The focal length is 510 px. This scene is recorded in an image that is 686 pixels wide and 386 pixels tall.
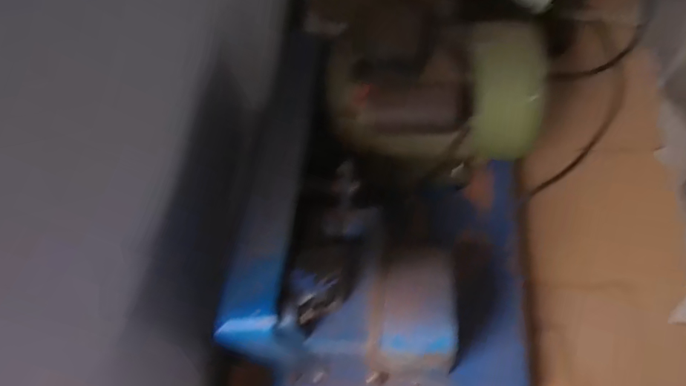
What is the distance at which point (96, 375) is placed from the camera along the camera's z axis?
39.0 centimetres

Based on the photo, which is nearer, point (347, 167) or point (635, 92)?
point (347, 167)

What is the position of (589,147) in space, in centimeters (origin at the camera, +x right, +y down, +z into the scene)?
(33.7, -6.2, 66.9)

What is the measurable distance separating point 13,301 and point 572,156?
62.4cm

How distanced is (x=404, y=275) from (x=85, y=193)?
0.259 meters

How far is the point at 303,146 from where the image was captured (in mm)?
499

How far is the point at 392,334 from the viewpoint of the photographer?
0.424m

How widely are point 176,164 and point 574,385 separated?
476mm

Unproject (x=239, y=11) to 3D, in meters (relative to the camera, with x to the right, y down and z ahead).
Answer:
(-0.116, -0.208, 0.602)

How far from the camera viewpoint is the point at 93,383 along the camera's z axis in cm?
38.9

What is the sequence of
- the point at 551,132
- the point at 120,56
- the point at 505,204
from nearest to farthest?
the point at 120,56
the point at 505,204
the point at 551,132

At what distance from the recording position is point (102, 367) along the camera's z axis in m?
0.396

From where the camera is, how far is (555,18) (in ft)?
2.443

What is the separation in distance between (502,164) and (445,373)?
25.9 cm

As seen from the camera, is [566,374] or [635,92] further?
[635,92]

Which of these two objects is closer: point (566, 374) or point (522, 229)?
point (566, 374)

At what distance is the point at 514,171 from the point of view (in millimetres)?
611

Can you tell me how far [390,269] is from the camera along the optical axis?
1.508 feet

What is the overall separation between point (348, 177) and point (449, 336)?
0.624 feet

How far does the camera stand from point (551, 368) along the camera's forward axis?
562mm

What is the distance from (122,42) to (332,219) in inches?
9.83

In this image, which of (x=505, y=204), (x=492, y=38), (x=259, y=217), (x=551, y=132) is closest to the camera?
(x=259, y=217)

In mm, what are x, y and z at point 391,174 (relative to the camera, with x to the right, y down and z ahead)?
(59, -22, 599)
